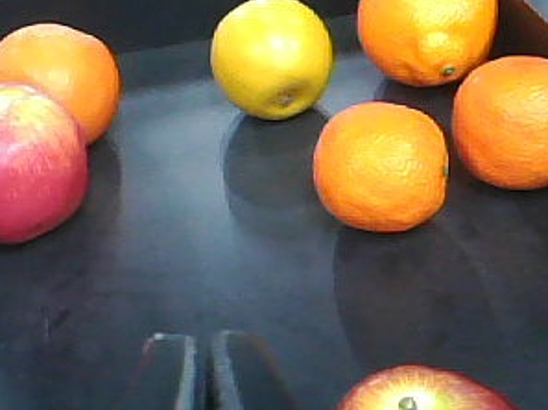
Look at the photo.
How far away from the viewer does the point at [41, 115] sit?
532 millimeters
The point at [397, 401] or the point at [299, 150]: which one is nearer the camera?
The point at [397, 401]
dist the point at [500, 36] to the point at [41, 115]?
318 millimeters
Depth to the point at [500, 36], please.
641 millimeters
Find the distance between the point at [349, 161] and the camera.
499 millimeters
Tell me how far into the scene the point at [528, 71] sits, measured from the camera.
523 millimeters
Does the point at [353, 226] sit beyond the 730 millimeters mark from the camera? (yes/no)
No
